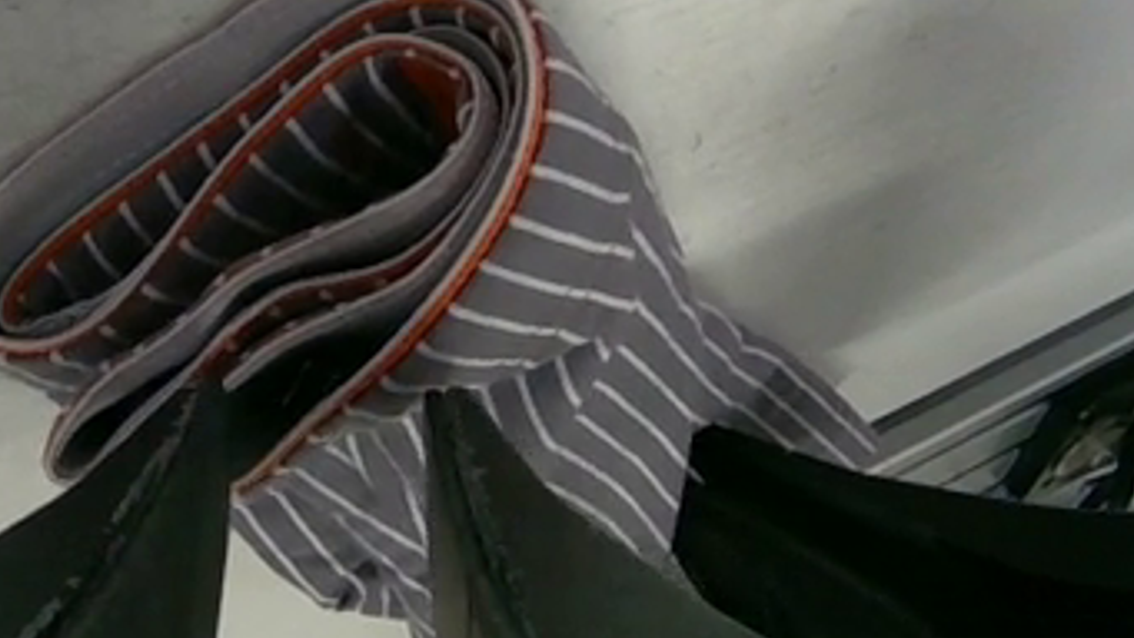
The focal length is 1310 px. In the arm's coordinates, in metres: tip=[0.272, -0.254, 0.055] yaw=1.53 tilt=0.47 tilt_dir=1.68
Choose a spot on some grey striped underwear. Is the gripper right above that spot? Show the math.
Grey striped underwear: at (377, 157)
Spot straight below the gripper: (281, 320)
Error right in the picture ≈ 0.022 m
Error up in the picture ≈ 0.003 m
Picture right, in the arm's axes = (cos(yaw), sin(yaw)) = (cos(1.53), sin(1.53)) = (0.041, 0.999)
Picture up, in the arm's axes = (-sin(yaw), cos(yaw)) = (-0.999, 0.041)
Move = error right × picture right + error up × picture up = 0.022 × (0.041, 0.999) + 0.003 × (-0.999, 0.041) = (-0.002, 0.022) m
New position = tip + move = (0.272, -0.254) + (-0.002, 0.022) = (0.270, -0.232) m
Distance to move = √((-0.002)² + 0.022²) = 0.022 m
Lined up (within 0.02 m)? 0.022 ≥ 0.02, so no
